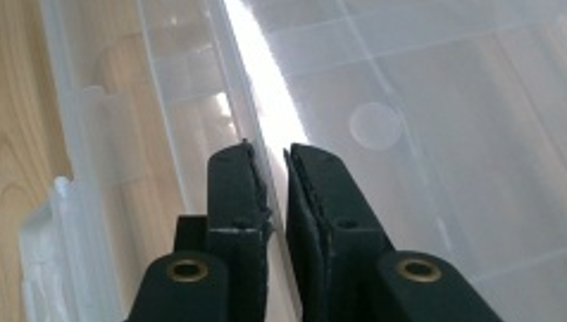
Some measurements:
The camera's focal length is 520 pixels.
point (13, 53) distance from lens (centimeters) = 30
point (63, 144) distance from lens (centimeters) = 28
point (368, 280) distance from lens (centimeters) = 7
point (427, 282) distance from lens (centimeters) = 7
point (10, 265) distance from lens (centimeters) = 25
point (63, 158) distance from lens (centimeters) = 28
